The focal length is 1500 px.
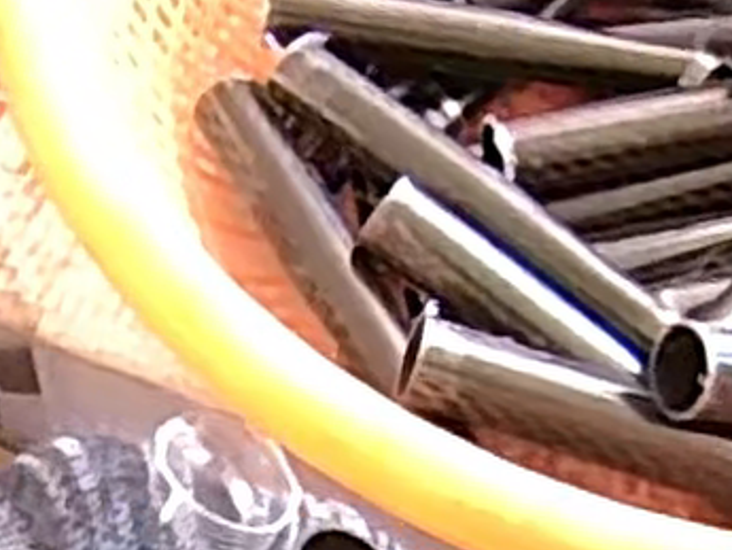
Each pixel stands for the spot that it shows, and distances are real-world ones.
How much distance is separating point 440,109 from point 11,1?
16.3 cm

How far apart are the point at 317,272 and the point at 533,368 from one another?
0.08 metres

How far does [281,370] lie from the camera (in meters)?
0.31

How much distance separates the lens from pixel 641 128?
45.6cm

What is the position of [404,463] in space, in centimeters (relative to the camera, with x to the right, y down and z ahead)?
(0.8, 3.8, 30.2)

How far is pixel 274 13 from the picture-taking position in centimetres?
47.2

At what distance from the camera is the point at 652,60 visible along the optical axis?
477 millimetres

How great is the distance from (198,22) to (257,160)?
0.07 m

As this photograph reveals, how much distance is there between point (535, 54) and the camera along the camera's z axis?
1.583 ft

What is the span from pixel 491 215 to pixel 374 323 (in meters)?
0.05

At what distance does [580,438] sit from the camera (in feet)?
1.26

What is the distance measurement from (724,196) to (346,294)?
5.40 inches

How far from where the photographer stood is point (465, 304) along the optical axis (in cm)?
41.4

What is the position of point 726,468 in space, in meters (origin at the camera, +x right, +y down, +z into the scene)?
(0.094, 0.050, 0.393)

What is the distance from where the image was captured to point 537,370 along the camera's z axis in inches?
14.85

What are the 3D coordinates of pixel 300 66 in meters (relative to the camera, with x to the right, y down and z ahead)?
(-0.020, -0.063, 0.455)

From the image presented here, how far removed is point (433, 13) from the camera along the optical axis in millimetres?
479
